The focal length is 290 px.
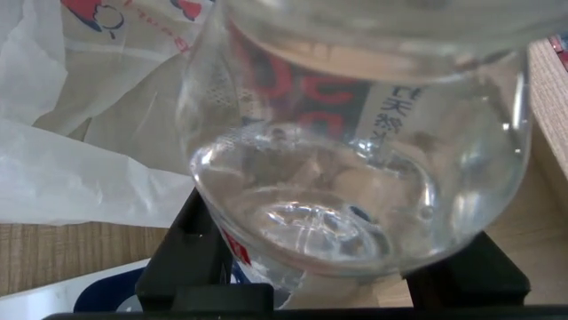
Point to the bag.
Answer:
[79,151]

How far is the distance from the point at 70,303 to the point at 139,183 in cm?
5.5

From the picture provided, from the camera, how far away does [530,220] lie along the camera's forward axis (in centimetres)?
32.2

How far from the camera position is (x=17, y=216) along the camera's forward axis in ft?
0.38

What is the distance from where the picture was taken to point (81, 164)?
12.0 centimetres

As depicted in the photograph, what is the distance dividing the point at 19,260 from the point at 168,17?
224 millimetres

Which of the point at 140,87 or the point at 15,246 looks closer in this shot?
the point at 15,246

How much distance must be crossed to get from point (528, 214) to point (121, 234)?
406 millimetres

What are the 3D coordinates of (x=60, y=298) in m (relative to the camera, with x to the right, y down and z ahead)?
(-0.090, 0.057, 0.117)

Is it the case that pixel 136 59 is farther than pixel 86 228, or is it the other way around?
pixel 136 59

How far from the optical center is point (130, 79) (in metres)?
0.23

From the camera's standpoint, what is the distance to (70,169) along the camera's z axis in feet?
0.38

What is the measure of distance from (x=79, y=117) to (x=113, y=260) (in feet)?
0.32

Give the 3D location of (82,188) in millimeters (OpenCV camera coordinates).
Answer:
(-81, 12, 116)

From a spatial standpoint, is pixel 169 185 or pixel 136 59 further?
pixel 136 59

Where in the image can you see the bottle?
(355, 151)

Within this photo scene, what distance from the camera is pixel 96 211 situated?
0.400 feet

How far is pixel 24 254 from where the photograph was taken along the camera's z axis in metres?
0.15

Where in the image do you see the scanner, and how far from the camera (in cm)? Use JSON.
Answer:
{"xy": [98, 289], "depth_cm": 12.5}

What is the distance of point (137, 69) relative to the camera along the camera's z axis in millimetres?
239
